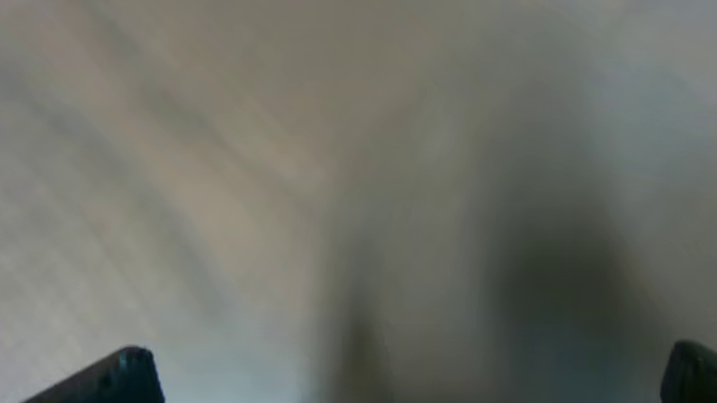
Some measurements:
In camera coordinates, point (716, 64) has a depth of 0.305 metres.
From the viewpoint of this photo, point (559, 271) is 0.240 metres away.
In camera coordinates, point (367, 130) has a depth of 0.267 metres.
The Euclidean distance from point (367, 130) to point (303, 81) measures 0.044 metres.
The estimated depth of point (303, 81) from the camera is 0.279 metres.
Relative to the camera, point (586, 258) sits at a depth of 0.244 metres.
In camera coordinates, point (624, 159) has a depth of 0.270 metres.
